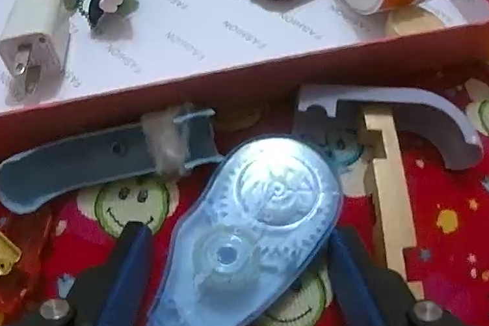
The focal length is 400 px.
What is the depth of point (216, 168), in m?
0.125
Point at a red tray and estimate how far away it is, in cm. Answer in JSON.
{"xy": [189, 92], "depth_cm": 12.4}
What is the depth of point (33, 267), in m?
0.109
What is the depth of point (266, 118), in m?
0.147
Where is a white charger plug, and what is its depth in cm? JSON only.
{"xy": [36, 47], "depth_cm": 14.4}
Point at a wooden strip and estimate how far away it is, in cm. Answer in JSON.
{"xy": [391, 187], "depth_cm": 12.2}
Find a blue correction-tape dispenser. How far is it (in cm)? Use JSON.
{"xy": [248, 239], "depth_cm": 10.9}
